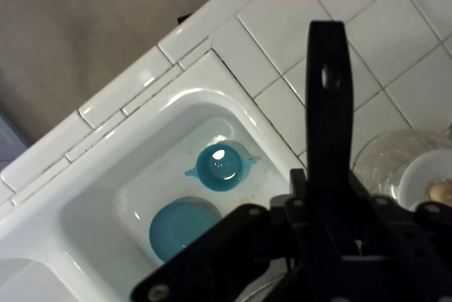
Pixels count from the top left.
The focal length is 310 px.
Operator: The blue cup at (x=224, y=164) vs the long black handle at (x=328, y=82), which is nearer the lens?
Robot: the long black handle
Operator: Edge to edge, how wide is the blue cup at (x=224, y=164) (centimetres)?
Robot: 10.1 centimetres
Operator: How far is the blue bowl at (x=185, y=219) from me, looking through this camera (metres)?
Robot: 0.670 metres
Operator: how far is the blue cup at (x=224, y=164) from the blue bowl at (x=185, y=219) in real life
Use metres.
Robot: 0.154 metres
